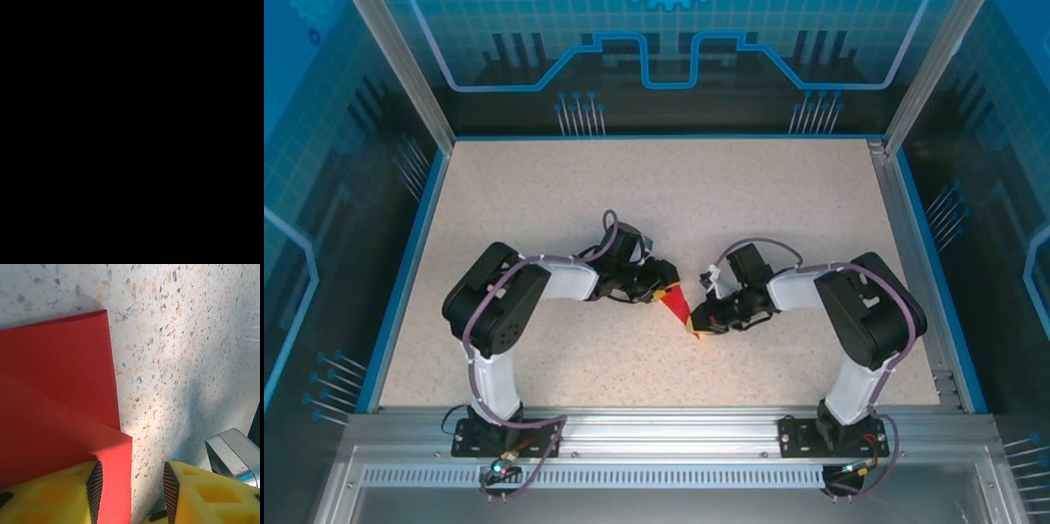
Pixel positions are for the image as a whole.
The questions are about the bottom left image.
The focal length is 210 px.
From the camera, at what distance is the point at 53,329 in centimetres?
6.2

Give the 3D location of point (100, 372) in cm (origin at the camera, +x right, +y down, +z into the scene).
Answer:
(-1.1, -0.8, 8.2)

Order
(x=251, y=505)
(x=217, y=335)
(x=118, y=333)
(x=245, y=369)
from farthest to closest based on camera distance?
(x=245, y=369) > (x=217, y=335) > (x=118, y=333) > (x=251, y=505)

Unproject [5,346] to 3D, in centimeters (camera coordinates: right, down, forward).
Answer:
(-3.2, -1.2, 5.4)

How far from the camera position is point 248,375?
30.7 centimetres

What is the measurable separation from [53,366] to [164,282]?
0.216ft

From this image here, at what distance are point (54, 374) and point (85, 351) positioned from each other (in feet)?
0.05

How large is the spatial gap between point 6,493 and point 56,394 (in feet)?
0.11

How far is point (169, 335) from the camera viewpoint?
4.41 inches

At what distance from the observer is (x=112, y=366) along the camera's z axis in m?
0.09

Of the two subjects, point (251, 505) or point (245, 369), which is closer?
point (251, 505)

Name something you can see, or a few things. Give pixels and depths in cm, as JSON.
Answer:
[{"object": "paper", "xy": [38, 416], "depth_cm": 6.6}]

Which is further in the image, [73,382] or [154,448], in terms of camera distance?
[154,448]

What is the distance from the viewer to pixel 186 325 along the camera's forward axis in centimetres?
12.3

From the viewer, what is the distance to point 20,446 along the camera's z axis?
0.210 ft

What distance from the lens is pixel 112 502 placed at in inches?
4.55

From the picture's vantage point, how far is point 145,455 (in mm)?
133

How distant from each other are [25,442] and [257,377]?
409mm
